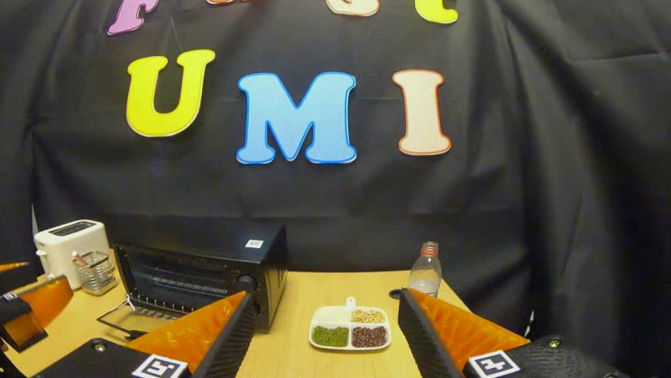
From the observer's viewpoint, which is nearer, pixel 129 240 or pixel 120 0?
pixel 129 240

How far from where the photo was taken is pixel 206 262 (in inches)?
17.88

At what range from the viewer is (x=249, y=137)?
2.545 feet

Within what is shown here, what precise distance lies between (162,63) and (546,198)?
126.3cm

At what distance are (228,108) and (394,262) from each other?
0.689 m

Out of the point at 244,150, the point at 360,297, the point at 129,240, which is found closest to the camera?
the point at 129,240

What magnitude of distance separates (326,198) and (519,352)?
2.409 feet

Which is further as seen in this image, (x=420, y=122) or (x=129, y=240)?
(x=420, y=122)

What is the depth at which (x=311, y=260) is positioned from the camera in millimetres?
800

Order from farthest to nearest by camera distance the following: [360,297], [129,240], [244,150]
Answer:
[244,150], [360,297], [129,240]

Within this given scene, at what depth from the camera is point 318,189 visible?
31.25 inches

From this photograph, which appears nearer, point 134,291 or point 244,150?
point 134,291

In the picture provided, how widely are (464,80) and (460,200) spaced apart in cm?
42.3

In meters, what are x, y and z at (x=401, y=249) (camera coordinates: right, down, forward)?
(0.189, 0.196, 0.801)

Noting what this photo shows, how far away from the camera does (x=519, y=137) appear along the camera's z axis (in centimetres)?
79.7

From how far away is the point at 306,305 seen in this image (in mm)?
589

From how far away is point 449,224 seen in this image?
80.0 centimetres

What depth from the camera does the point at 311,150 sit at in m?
0.786

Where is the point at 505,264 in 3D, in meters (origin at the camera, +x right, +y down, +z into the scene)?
(0.530, 0.274, 0.771)

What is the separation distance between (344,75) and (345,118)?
14.7cm

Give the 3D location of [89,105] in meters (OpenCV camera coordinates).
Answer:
(-0.862, -0.321, 0.708)

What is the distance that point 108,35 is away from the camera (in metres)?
0.679

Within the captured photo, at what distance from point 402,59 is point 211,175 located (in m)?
0.686
